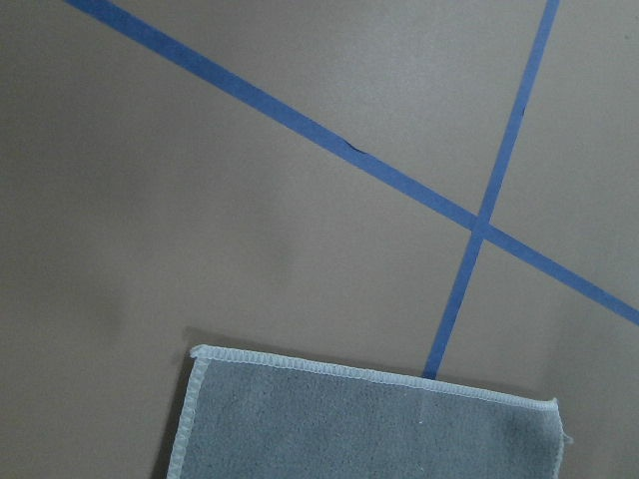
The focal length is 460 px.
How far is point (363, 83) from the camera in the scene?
0.255 m

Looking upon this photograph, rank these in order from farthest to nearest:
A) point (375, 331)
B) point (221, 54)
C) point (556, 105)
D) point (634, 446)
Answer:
point (634, 446)
point (556, 105)
point (375, 331)
point (221, 54)

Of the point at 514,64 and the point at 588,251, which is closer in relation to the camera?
the point at 514,64

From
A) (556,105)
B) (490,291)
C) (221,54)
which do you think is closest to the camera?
(221,54)

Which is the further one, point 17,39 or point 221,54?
point 221,54

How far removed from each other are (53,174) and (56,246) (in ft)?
0.102

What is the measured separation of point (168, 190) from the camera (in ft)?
0.707

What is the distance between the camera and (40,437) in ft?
0.642

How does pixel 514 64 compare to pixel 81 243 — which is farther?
pixel 514 64

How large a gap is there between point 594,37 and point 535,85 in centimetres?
7.0

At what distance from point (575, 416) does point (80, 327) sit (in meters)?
0.317

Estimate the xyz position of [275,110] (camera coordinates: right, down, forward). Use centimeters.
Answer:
(-2.3, -6.7, 23.5)

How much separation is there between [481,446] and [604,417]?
11.4cm

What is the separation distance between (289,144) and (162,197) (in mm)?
69

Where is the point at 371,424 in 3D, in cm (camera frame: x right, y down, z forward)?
(2.9, 10.1, 25.6)

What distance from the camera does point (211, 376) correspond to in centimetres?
22.2

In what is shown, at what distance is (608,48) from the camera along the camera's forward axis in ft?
1.087

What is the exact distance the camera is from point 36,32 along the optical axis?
0.194 metres

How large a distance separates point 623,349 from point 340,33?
0.983 ft

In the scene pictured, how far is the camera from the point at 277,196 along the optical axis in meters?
0.236

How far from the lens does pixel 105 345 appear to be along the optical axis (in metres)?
0.205

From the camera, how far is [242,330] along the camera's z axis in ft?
0.752

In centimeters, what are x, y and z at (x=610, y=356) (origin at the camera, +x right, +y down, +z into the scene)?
(21.0, 8.3, 33.4)
